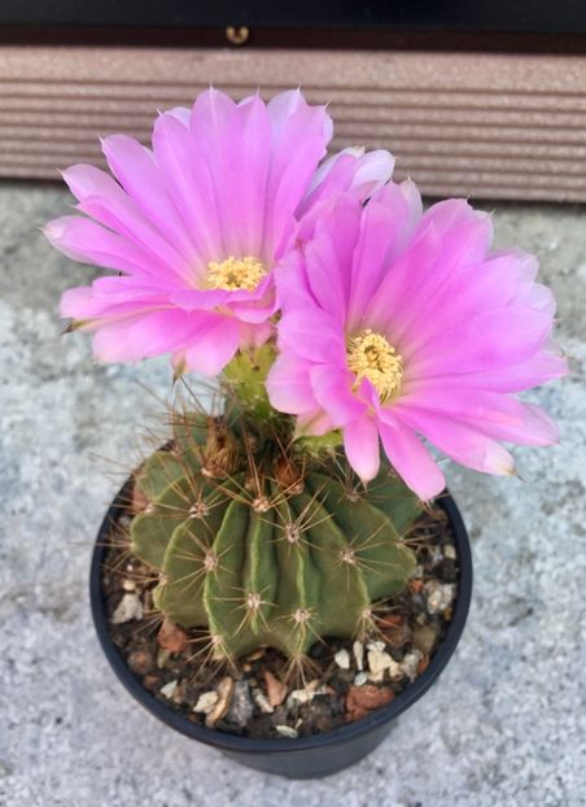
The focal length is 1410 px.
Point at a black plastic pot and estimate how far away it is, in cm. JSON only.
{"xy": [300, 747], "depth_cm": 39.8}
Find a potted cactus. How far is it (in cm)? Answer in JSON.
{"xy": [294, 422], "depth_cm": 36.3}
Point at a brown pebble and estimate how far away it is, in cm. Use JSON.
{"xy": [222, 702], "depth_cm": 40.8}
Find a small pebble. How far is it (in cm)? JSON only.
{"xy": [240, 705], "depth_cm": 40.9}
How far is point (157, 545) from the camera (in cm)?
39.3
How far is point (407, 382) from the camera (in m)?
0.337
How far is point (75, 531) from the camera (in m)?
0.537
